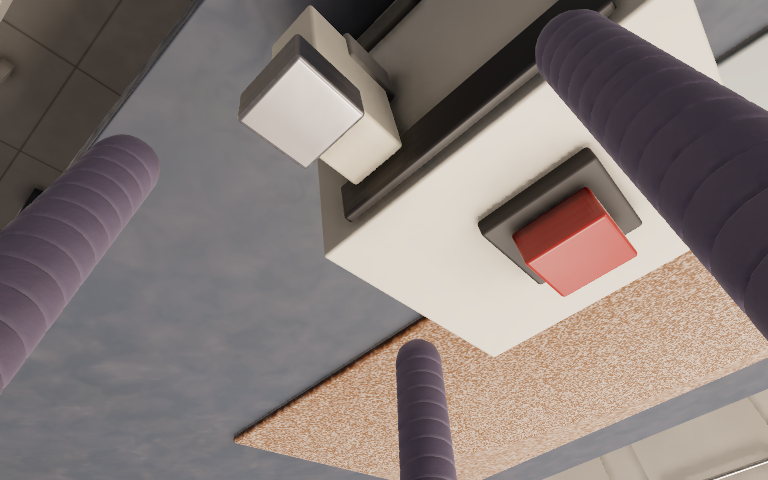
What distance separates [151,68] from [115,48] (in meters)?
0.869

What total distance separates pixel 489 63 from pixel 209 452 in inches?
31.73

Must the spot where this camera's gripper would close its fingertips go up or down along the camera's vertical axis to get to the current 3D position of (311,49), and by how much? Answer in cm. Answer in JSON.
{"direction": "up", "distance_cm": 6.3}

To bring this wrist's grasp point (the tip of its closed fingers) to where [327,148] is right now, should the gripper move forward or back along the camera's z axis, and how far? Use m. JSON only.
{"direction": "forward", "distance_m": 0.054}

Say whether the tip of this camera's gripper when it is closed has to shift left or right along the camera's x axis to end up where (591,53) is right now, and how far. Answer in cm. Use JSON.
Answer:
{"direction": "right", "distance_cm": 4.1}

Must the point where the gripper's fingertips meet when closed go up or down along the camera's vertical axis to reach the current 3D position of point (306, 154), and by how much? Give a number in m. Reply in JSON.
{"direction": "up", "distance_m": 0.025}

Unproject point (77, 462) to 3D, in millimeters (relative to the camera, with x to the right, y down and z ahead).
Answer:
(-490, 356, 744)

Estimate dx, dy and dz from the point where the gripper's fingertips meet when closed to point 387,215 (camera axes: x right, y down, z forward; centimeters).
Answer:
(0.6, 0.0, 7.5)

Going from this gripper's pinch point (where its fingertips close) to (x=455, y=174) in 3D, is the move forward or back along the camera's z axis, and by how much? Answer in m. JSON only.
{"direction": "forward", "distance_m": 0.063}

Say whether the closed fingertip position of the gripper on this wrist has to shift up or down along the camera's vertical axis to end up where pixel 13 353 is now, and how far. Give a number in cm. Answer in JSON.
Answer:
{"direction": "down", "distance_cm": 2.9}

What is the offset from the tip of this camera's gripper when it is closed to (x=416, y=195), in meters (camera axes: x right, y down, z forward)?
(0.019, -0.009, 0.069)

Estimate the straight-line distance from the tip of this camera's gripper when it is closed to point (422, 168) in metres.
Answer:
0.073

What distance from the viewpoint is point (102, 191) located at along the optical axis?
10.2 cm

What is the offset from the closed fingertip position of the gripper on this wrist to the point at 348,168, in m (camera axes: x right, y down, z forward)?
(-0.012, -0.023, 0.077)

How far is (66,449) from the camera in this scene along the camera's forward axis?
709mm

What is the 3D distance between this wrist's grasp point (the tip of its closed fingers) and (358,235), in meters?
0.082

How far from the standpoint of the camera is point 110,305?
50.2cm

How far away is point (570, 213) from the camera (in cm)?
20.3

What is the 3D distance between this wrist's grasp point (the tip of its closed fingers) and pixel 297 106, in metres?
0.064

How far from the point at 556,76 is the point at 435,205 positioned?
0.123 metres
